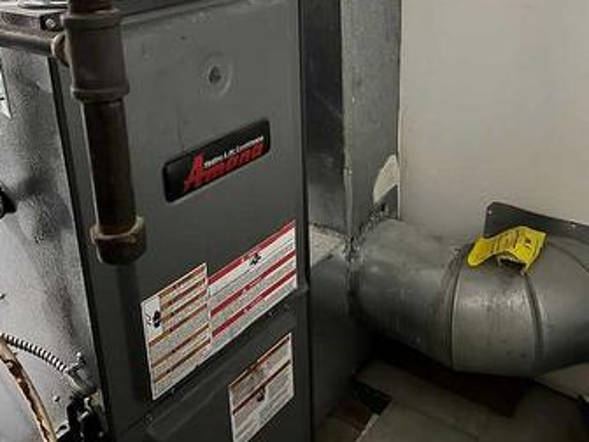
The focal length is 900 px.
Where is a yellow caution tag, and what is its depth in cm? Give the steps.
Location: (509, 248)
Edges: (468, 255), (544, 241)
Apparent size = √((544 - 468)² + (255 - 241)²) = 77 px
True size ≈ 11.8 cm
Depth = focal length · true size / apparent size = 900 · 11.8 / 77 = 137.9 cm
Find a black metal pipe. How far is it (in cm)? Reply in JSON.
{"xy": [97, 53], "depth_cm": 74.8}
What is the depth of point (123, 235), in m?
0.789
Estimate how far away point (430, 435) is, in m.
1.522
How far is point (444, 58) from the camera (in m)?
1.494
